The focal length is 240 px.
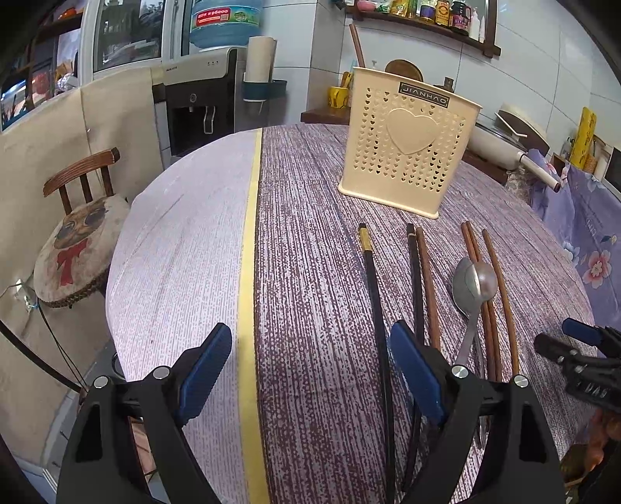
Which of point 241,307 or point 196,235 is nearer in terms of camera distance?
point 241,307

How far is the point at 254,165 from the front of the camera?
32.5cm

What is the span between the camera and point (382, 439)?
98mm

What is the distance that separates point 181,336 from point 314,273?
0.352 ft

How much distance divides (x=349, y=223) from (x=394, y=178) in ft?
0.264

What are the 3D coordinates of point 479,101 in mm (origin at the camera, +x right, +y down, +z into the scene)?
(830, -782, 751)

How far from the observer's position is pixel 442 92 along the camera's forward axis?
6.44 inches

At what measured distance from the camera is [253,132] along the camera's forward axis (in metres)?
0.458

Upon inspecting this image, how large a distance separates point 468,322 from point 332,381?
117mm

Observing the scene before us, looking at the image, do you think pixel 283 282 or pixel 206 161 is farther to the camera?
pixel 206 161

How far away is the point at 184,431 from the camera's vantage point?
0.293 ft

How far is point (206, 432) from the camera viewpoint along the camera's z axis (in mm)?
92

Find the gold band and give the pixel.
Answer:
[366,241]

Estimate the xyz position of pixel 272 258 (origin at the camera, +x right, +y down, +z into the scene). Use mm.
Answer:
(-31, -1, 190)

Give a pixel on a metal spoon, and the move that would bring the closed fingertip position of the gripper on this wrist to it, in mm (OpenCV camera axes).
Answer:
(474, 287), offset (134, -13, 30)

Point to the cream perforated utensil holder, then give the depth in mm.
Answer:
(408, 143), 214 mm

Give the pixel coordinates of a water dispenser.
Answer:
(202,97)

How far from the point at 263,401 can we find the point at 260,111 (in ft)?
2.719

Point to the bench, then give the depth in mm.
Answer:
(310, 271), 184 mm

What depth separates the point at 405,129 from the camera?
0.670 ft

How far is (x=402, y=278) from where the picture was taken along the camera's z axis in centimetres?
18.8

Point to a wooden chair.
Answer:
(78, 240)
